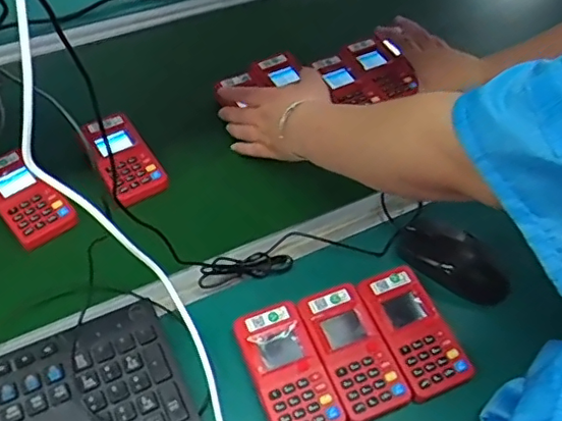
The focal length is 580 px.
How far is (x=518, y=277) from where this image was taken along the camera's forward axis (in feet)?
1.865

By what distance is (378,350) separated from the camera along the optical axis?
0.517m

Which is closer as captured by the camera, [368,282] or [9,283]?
[368,282]

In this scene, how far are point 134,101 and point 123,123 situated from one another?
24.8 centimetres

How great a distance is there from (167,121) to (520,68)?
26.04 inches

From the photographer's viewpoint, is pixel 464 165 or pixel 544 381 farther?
pixel 464 165

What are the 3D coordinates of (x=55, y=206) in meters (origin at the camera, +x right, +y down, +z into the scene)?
(-0.236, -0.004, 0.611)

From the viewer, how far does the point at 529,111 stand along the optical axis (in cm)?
35.9

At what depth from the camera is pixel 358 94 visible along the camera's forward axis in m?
0.733

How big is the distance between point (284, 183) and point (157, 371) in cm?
27.3

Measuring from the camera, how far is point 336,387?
0.498 metres

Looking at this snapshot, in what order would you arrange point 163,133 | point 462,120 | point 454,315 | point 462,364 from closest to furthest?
point 462,120, point 462,364, point 454,315, point 163,133

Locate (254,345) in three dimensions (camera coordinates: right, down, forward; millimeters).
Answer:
(-24, 117, 513)

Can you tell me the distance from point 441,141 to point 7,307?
1.540 ft

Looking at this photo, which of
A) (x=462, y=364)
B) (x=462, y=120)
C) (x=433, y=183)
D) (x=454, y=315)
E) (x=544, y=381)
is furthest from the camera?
(x=454, y=315)

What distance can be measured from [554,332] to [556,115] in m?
0.287

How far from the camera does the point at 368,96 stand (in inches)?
28.88

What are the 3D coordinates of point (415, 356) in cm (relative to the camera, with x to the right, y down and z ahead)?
(11.8, 12.8, 51.5)

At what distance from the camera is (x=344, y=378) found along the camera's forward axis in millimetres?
503

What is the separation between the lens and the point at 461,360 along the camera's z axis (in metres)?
0.512

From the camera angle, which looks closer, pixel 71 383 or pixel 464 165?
pixel 464 165

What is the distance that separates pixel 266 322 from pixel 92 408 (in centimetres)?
16.1

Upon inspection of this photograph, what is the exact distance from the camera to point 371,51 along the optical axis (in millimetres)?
760
